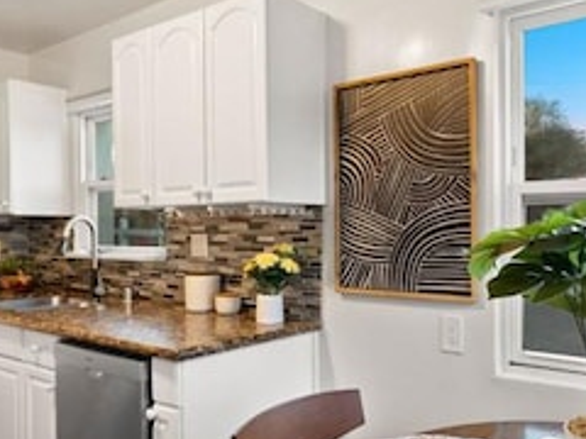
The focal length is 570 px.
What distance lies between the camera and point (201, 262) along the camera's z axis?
2.95 metres

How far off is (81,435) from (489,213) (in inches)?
63.3

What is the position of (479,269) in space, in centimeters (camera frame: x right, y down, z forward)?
(34, 9, 96)

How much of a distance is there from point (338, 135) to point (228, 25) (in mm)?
574

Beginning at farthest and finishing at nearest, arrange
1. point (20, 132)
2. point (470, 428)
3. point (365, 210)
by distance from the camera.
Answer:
point (20, 132), point (365, 210), point (470, 428)

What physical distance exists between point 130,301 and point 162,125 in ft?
3.19

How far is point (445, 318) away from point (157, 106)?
154 cm

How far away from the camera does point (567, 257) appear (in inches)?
32.5

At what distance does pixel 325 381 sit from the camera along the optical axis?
228 cm

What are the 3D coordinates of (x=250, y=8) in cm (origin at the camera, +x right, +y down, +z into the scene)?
(-11, -76, 222)

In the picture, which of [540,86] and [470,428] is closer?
[470,428]

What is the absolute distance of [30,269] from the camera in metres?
4.08

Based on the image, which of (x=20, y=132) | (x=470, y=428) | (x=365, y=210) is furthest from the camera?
(x=20, y=132)

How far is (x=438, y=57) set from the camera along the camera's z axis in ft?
6.46

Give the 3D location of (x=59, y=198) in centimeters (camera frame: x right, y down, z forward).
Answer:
(-131, -11, 383)

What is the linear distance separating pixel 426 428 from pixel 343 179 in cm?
99

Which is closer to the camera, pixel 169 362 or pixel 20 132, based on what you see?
pixel 169 362

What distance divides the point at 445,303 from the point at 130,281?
78.4 inches

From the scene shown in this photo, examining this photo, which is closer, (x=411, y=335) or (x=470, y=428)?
(x=470, y=428)

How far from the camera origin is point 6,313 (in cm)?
274

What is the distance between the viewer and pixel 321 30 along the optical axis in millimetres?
2314

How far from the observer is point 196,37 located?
2451mm

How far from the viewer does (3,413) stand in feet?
8.90
